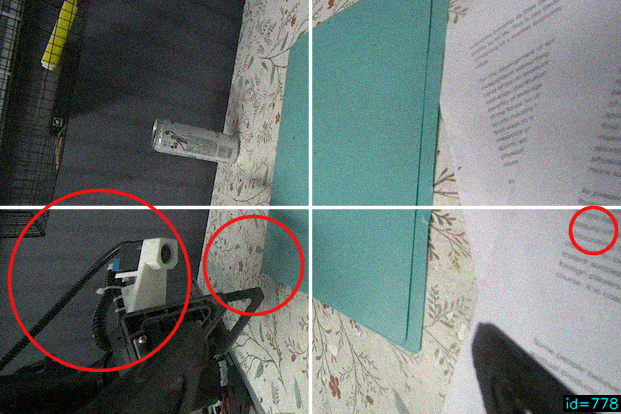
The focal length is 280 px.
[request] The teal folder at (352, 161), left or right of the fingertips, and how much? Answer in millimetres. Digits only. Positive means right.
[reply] +17
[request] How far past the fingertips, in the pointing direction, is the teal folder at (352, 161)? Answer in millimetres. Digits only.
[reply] 211
